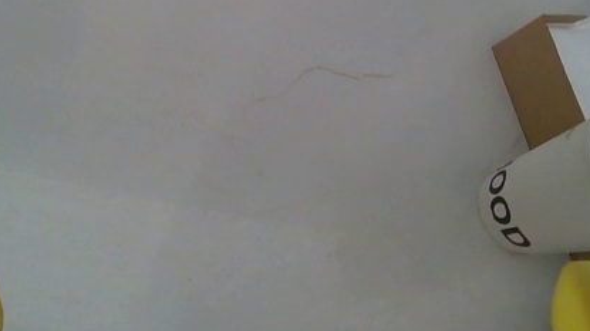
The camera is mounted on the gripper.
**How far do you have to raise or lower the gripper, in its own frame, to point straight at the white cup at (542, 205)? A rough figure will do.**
6in down

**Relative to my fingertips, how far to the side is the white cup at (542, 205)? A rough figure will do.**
7in right

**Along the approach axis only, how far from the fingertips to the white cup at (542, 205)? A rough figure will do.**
8in

